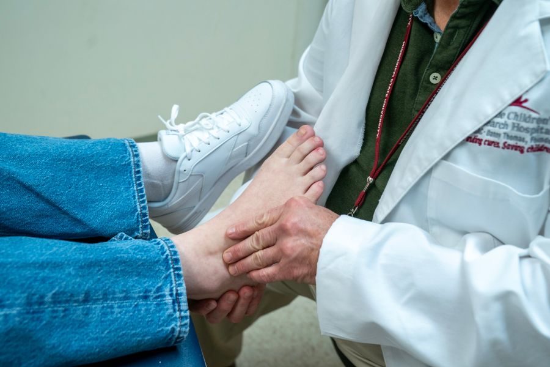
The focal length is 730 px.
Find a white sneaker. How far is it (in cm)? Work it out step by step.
Pixel: (218, 150)
Edge pixels: (153, 219), (283, 83)
Size in the image = sqrt((283 - 153)**2 + (219 - 83)**2) = 188 px
Actual size ~ 26.0 cm
Distance = focal length * actual size / size in the image = 730 * 26.0 / 188 = 101.0 cm
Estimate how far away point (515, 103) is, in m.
0.744
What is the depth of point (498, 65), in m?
0.753
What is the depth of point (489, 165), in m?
0.768
